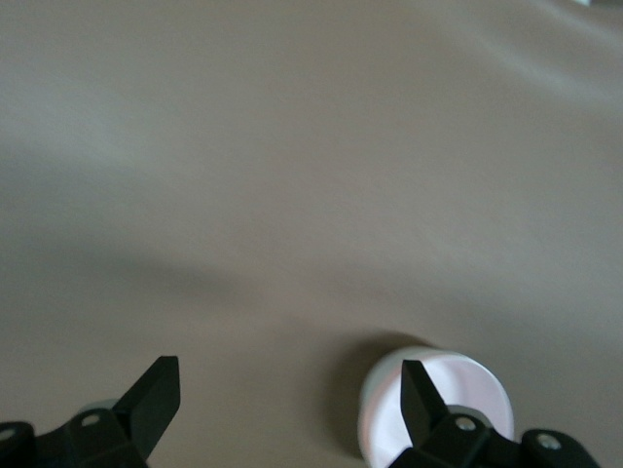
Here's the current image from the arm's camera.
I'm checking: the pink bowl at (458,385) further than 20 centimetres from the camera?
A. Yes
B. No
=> A
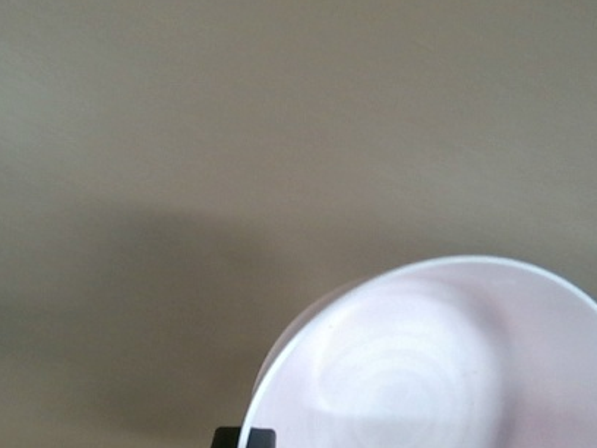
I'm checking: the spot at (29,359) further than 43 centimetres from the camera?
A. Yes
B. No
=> B
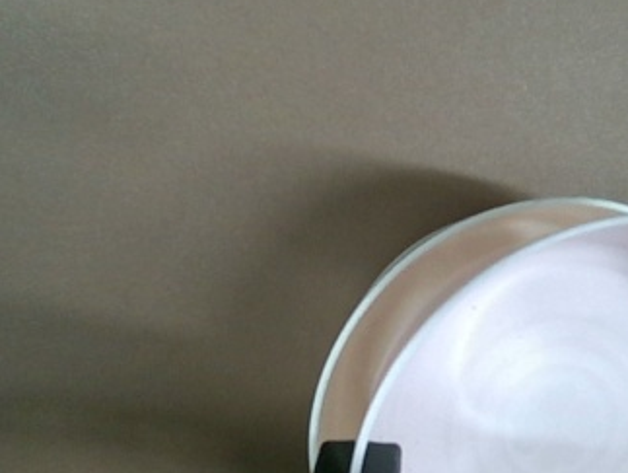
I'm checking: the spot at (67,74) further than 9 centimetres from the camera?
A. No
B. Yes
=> B
